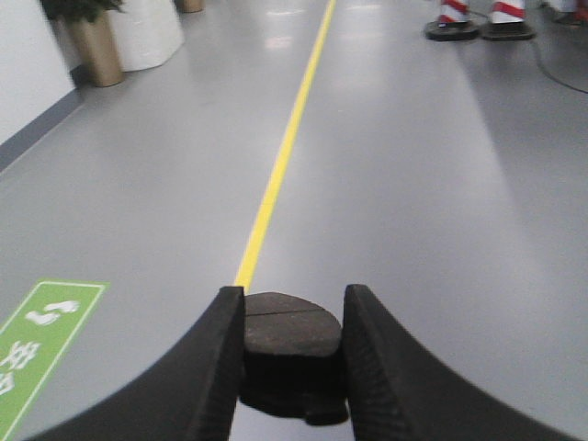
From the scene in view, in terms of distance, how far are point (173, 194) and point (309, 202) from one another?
22.09 inches

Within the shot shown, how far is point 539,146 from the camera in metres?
1.765

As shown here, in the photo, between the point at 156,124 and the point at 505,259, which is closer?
the point at 505,259

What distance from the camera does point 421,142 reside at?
1.887m

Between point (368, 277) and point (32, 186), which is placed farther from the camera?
point (32, 186)

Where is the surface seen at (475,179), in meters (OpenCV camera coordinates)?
(0.660, -0.091, 1.644)

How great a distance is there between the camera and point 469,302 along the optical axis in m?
1.219

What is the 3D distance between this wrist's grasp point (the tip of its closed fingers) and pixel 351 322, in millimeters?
15

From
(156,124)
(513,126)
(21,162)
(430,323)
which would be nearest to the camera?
(430,323)

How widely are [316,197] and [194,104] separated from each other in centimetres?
115.9

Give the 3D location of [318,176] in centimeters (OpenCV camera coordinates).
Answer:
(10.4, -11.3, 181.9)

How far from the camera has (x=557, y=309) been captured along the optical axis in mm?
1167

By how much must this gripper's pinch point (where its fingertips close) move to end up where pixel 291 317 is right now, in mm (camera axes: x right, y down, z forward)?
(0, 3, 14)

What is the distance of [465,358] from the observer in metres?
1.103

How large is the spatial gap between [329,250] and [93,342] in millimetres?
738

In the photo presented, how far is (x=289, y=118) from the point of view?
2.274m

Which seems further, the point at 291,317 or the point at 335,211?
the point at 335,211

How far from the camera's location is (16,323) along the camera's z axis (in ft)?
4.482

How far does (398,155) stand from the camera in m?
1.834

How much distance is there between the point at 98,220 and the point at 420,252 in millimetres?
1181

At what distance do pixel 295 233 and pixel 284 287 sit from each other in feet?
0.804

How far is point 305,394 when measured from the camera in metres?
0.127

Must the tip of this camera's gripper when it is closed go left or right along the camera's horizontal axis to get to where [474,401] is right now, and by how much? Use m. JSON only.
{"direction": "right", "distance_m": 0.032}

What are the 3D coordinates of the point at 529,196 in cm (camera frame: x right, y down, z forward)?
(79.8, -2.9, 153.5)

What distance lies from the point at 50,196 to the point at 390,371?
6.828 feet

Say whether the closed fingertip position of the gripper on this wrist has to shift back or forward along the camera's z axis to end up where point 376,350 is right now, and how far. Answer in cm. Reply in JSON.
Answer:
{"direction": "back", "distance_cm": 2.5}

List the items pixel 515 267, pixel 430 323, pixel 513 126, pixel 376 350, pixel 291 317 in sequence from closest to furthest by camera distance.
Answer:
1. pixel 376 350
2. pixel 291 317
3. pixel 430 323
4. pixel 515 267
5. pixel 513 126
